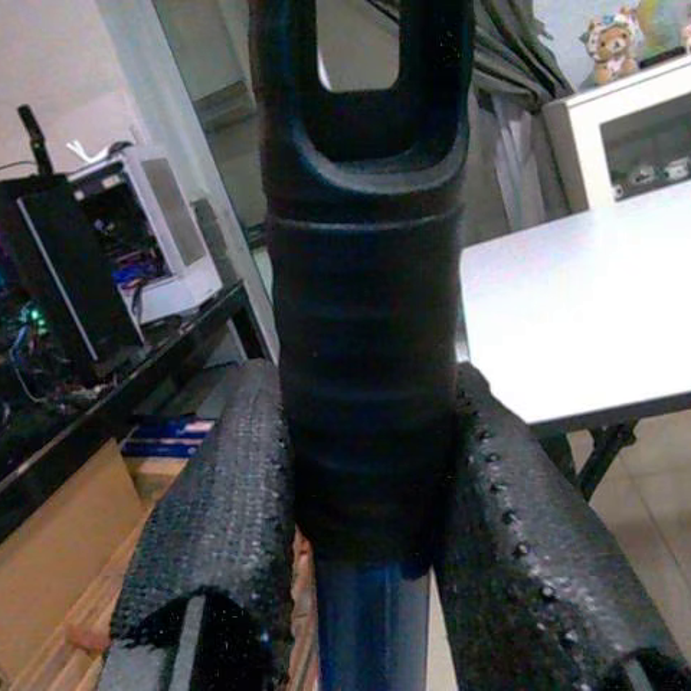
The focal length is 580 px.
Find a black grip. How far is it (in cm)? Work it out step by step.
Position in the image: (364, 164)
Edge pixels: (274, 280), (457, 280)
Size in the image = 457 - 274 = 183 px
Real size: about 2.2 cm
Depth = focal length * real size / size in the image = 580 * 2.2 / 183 = 7.0 cm
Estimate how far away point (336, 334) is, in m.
0.068
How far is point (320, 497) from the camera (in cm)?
7.9
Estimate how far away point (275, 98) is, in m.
0.063
